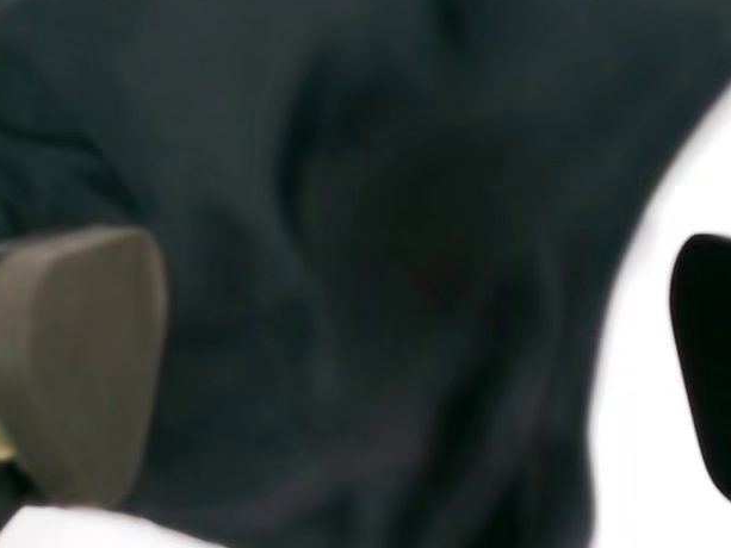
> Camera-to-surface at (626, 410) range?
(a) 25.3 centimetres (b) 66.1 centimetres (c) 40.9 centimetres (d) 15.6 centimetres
(d)
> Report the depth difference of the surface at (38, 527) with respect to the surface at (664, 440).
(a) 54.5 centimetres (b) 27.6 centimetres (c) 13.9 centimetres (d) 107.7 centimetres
(c)
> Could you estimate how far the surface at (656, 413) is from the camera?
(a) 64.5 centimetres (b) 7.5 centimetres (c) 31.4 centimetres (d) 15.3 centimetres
(d)
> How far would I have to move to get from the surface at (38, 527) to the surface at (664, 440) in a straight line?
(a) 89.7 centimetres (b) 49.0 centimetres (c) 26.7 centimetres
(c)
